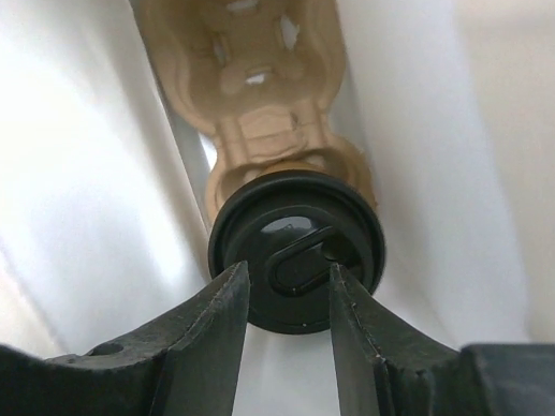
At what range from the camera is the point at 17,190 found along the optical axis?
0.283 meters

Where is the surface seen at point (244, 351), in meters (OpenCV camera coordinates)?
(-0.027, 0.117, 0.341)

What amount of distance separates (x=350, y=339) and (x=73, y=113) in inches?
10.36

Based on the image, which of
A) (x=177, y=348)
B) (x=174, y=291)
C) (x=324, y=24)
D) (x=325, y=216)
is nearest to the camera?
(x=177, y=348)

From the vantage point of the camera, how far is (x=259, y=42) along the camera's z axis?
28.9 cm

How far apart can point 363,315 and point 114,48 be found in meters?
0.263

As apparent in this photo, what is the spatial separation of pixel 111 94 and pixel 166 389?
0.264m

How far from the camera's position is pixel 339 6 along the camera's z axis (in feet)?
0.860

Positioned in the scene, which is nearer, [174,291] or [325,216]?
[325,216]

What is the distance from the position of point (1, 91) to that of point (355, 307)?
0.903 feet

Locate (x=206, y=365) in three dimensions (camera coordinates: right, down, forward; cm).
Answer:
(-1.5, 3.4, 9.1)

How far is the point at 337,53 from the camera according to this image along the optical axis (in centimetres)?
27.2

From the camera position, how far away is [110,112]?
11.43 inches

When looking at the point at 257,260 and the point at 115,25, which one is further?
the point at 115,25

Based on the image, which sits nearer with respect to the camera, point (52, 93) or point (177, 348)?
point (177, 348)

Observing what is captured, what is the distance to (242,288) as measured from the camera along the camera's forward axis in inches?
5.38

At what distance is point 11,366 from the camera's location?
0.122ft

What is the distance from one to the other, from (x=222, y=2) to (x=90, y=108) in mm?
111

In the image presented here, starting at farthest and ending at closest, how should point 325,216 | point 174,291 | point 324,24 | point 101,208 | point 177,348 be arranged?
point 174,291 > point 101,208 > point 324,24 > point 325,216 > point 177,348

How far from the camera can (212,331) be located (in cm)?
9.5

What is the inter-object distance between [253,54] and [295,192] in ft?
0.407

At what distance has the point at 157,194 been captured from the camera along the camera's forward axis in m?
0.306

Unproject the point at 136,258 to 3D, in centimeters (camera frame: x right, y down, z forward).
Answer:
(-10.1, 3.7, 30.9)
